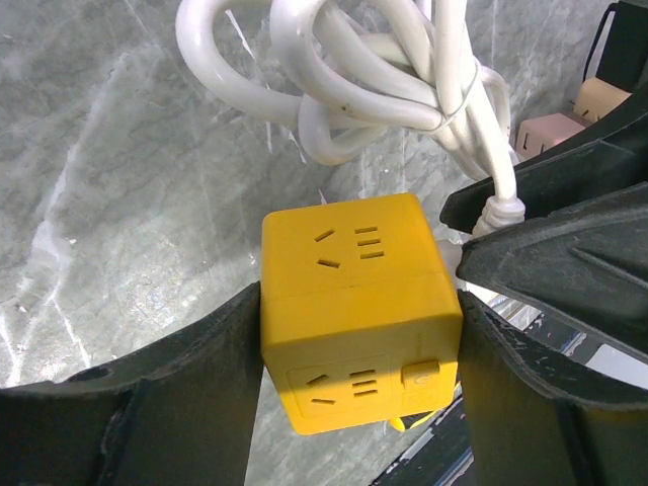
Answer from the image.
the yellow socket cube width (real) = 5.6 cm
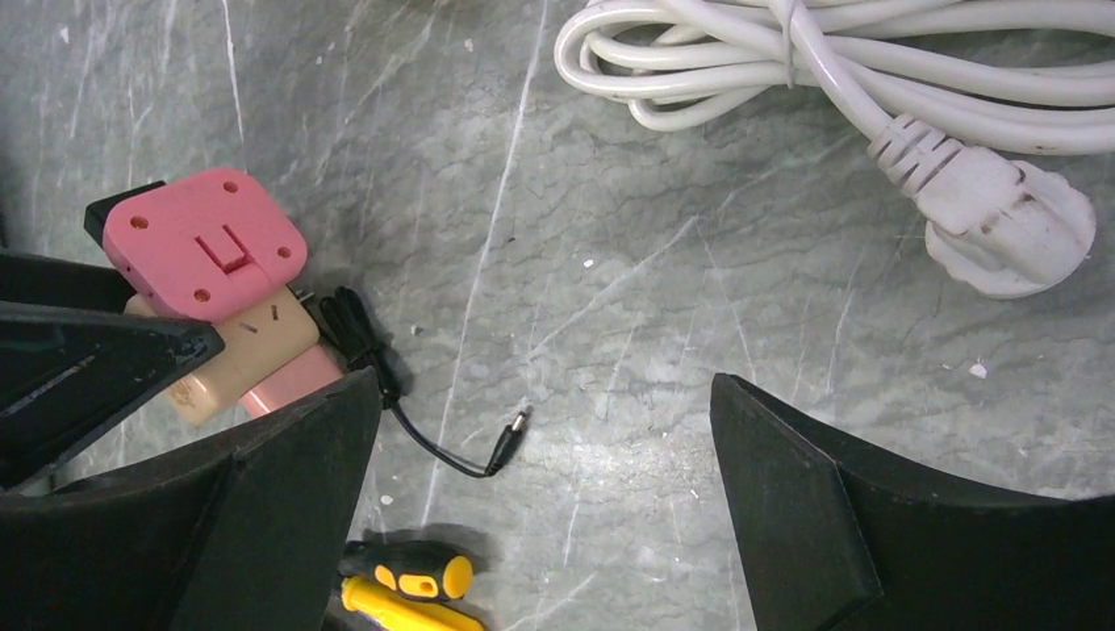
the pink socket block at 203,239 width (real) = 6.5 cm
